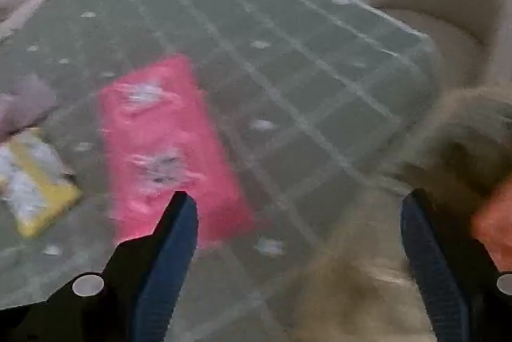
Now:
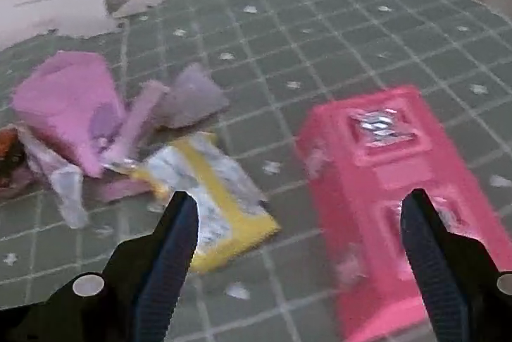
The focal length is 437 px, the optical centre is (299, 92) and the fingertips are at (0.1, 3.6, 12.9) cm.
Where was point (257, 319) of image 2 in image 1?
[63, 268]
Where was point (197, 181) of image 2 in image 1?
[20, 166]
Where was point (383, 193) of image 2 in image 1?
[132, 148]
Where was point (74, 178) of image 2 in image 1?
out of view
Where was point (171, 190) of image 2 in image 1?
[7, 178]
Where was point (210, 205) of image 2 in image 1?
[31, 184]
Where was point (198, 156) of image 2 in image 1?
[21, 147]
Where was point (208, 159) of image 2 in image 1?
[29, 148]
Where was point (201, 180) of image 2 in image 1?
[23, 165]
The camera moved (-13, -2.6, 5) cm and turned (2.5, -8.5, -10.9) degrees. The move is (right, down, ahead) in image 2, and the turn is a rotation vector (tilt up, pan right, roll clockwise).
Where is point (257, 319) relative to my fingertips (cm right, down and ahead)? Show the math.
In image 1: (63, 268)
Lens distortion: too large to triangulate
Depth by eye: about 23.8 cm
Right of the camera: about -2.5 cm
Down from the camera: about 13.7 cm
From the fingertips = (right, down, depth) - fingertips = (-2.5, 13.7, 23.8) - (0.1, 3.6, 12.9) = (-2.6, 10.1, 10.9) cm
Is that point where the fingertips would close? no
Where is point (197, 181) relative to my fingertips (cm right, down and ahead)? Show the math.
In image 1: (20, 166)
Lens distortion: too large to triangulate
Depth by eye: about 29.9 cm
Right of the camera: about -7.2 cm
Down from the camera: about 6.3 cm
From the fingertips = (right, down, depth) - fingertips = (-7.2, 6.3, 29.9) - (0.1, 3.6, 12.9) = (-7.3, 2.7, 17.0) cm
Is that point where the fingertips would close? no
